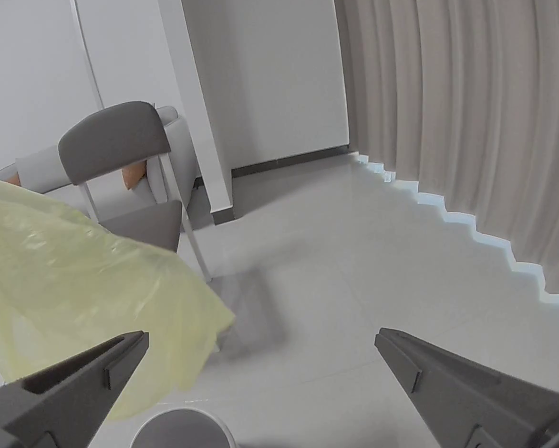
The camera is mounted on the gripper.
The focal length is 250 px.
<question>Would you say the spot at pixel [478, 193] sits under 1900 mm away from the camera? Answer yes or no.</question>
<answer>yes</answer>
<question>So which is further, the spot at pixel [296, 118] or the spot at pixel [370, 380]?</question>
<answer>the spot at pixel [296, 118]</answer>
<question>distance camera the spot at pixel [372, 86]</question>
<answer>1532 mm</answer>
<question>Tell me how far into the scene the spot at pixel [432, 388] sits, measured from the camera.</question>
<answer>62 mm</answer>
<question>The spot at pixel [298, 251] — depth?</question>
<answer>1171 mm</answer>
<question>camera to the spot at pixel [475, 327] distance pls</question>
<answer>669 mm</answer>
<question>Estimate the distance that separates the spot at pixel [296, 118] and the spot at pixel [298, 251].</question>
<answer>1276 mm</answer>
